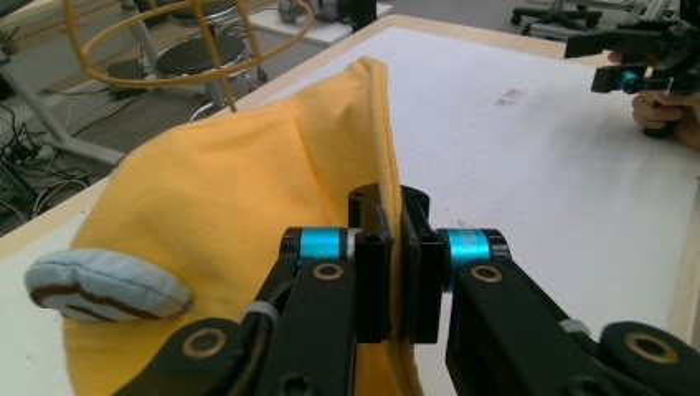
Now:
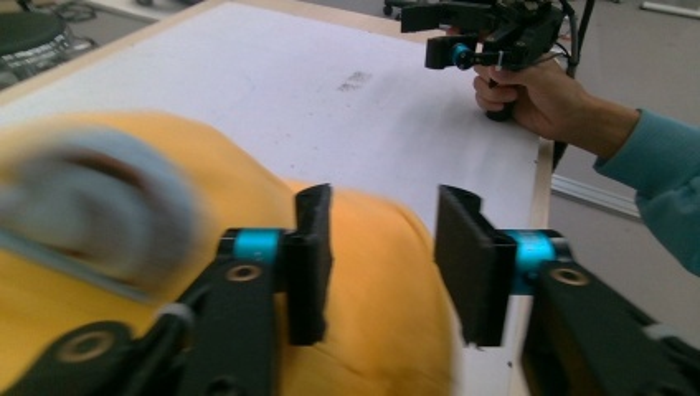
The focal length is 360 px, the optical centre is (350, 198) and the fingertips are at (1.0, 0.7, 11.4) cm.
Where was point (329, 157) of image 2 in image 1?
[493, 161]
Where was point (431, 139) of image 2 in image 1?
[585, 151]
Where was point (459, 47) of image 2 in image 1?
[628, 74]
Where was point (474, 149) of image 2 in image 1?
[629, 163]
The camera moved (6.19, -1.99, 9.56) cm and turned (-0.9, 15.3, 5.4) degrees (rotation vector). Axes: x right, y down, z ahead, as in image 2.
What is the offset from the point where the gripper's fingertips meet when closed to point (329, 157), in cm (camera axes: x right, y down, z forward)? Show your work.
Same point in image 1: (493, 161)
Lens distortion: small
Without the rotation = (493, 161) rotated by (0.9, -15.3, -5.4) degrees = (386, 150)
Disparity in x = 386 − 329 = 57 px
Pixels from centre = 386 − 350 = 36 px
Depth = (focal length × move right − pixels from centre × move ahead) / disparity = (360 × 6.19 − 36 × 9.56) / 57 = (2228.4 − 344.16) / 57 = 1884.24 / 57 = 33.1 cm
Right of the camera = (x − centre x) × depth / focal length = (329 − 350) × 33.1 / 360 = -1.9 cm
Down from the camera = (y − centre y) × depth / focal length = (157 − 198) × 33.1 / 360 = -3.8 cm
From the fingertips = (right, down, depth) − fingertips = (-1.9, -3.8, 33.1) − (1.0, 0.7, 11.4) = (-2.9, -4.5, 21.7) cm
If I closed now, would that point be between the fingertips? no
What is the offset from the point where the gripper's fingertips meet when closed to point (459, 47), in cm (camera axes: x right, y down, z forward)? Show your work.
Same point in image 1: (628, 74)
Lens distortion: small, but the point shifts too little to triangulate reliably
Estimated depth ≈ 27.5 cm
Right of the camera = (x − centre x) × depth / focal length = (459 − 350) × 27.5 / 360 = 8.3 cm
Down from the camera = (y − centre y) × depth / focal length = (47 − 198) × 27.5 / 360 = -11.5 cm
From the fingertips = (right, down, depth) − fingertips = (8.3, -11.5, 27.5) − (1.0, 0.7, 11.4) = (7.3, -12.2, 16.1) cm
If I closed now, would that point be between the fingertips? no
